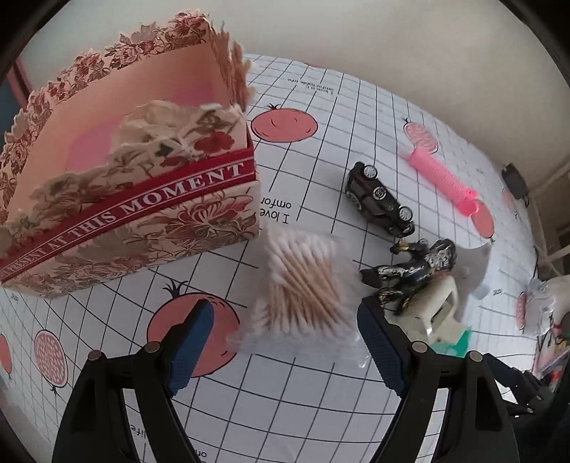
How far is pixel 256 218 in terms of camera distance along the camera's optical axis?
0.130 metres

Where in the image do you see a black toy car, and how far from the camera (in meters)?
[379,199], 0.154 meters

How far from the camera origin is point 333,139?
8.23 inches

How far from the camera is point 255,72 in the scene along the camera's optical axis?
0.246 m

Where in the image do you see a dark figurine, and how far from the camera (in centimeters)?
(410, 274), 13.7 centimeters

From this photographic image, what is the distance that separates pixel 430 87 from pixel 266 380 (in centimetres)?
48.5

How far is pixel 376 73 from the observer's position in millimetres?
276

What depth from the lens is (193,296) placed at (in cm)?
14.4

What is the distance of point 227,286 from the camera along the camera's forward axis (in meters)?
0.150

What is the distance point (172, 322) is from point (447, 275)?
215 mm

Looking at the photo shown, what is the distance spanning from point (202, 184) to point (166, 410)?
84mm

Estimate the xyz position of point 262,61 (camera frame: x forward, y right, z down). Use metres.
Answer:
(0.261, -0.033, -0.295)

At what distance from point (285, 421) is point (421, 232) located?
20.6 centimetres

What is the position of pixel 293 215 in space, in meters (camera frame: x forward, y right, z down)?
(0.173, 0.008, -0.023)

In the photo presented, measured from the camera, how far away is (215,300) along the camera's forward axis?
14.6 centimetres

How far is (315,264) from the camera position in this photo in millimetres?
132

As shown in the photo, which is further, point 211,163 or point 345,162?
point 345,162

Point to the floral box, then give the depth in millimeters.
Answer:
(132, 199), 71 millimeters

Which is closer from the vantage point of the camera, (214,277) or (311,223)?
(214,277)

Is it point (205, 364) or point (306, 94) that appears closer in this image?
point (205, 364)
